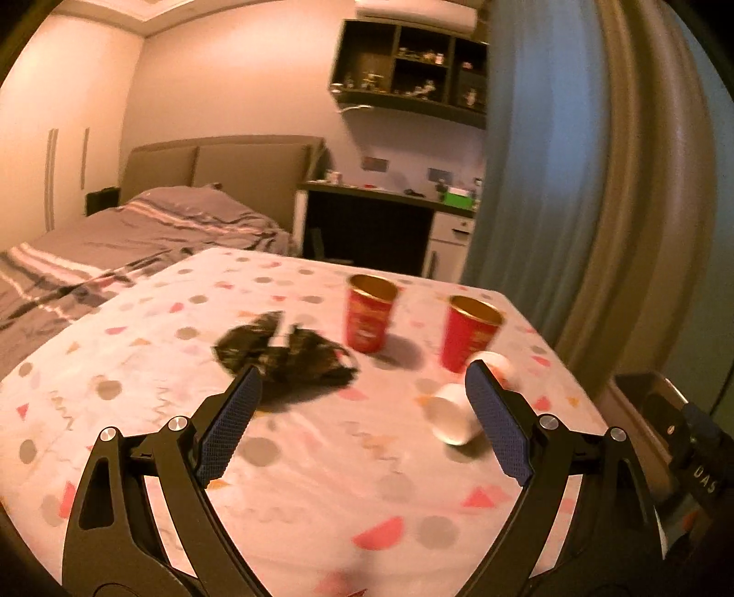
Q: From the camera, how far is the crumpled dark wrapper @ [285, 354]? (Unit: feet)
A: 0.9 ft
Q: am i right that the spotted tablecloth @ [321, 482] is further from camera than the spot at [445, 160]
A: No
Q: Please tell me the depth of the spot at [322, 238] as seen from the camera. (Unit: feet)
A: 5.7 ft
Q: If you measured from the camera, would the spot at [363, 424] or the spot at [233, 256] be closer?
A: The spot at [363, 424]
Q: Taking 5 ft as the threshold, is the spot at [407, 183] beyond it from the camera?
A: Yes
